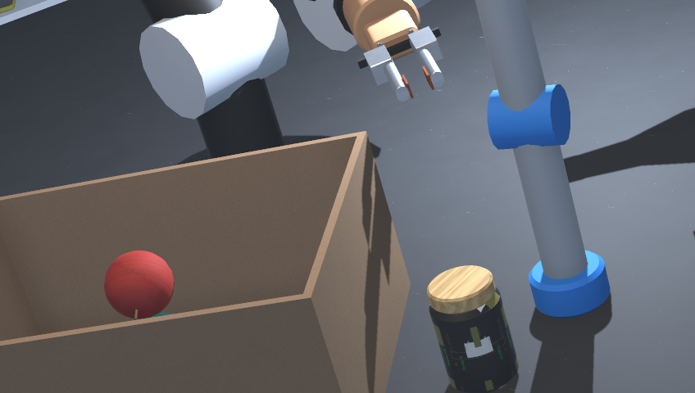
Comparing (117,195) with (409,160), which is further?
(409,160)

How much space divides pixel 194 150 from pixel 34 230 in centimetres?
45.2

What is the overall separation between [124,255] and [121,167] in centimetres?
58.5

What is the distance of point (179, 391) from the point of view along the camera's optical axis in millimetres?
1344

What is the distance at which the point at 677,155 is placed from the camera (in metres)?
1.706

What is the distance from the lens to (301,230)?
1.595 m

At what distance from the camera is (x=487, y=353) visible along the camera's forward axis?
138.5cm

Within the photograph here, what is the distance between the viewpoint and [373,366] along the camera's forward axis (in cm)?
142.7

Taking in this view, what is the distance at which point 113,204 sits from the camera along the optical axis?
1.614 metres

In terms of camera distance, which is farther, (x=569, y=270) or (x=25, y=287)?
(x=25, y=287)

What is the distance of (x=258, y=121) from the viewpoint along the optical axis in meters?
1.779

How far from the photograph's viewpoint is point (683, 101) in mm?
1814

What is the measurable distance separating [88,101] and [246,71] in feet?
2.120

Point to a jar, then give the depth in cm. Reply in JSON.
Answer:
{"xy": [472, 329], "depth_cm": 137.4}

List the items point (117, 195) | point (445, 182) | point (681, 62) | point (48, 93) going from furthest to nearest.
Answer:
point (48, 93)
point (681, 62)
point (445, 182)
point (117, 195)

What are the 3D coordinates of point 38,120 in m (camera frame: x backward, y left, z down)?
(-2.320, 0.436, -0.107)

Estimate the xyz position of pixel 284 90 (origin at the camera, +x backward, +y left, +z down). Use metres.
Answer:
(-2.170, 0.083, -0.140)

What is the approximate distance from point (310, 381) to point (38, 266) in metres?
0.452
